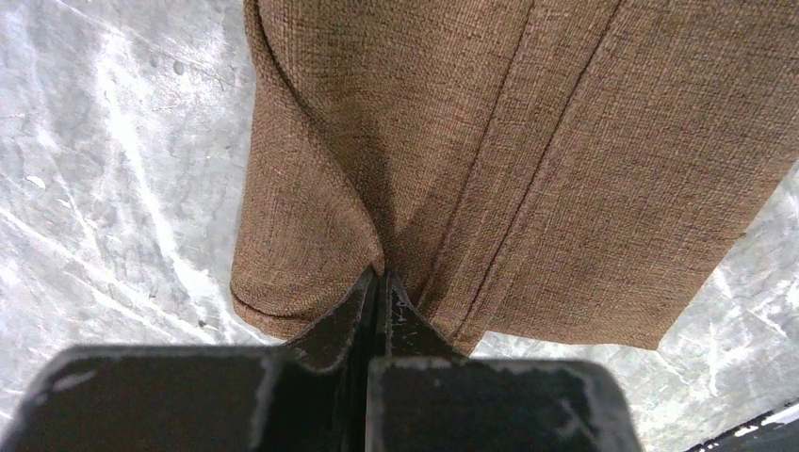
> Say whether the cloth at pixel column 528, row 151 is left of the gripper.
No.
